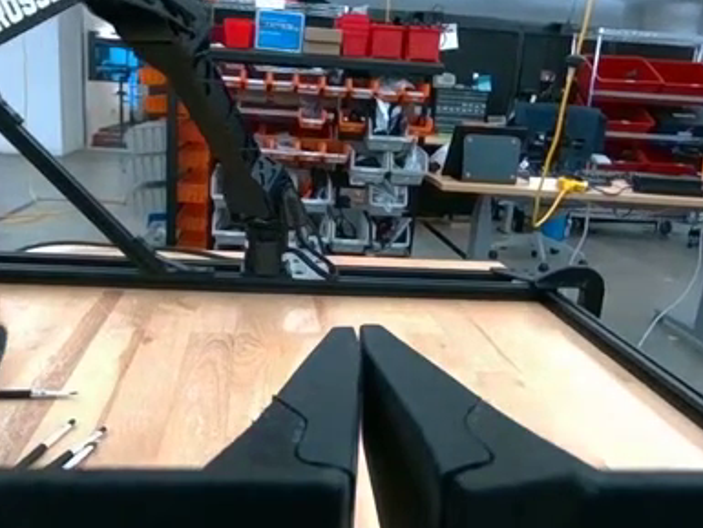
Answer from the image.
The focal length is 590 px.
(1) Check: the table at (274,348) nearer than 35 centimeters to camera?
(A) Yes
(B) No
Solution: B
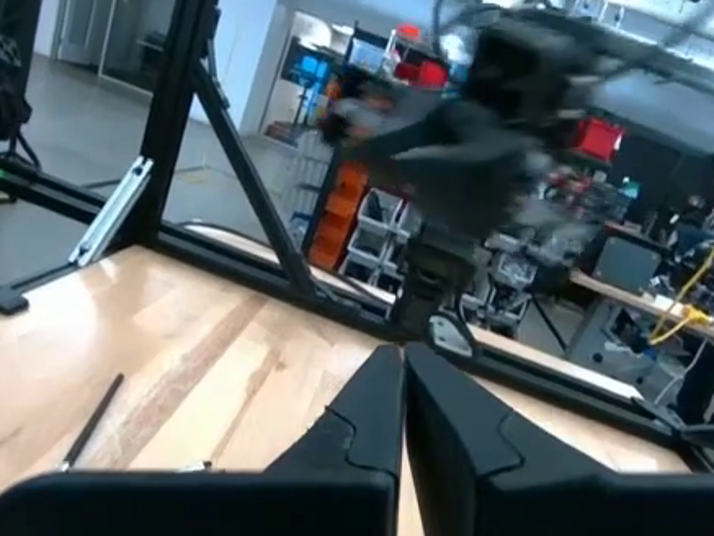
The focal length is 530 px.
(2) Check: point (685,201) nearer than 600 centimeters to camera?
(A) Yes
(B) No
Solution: A
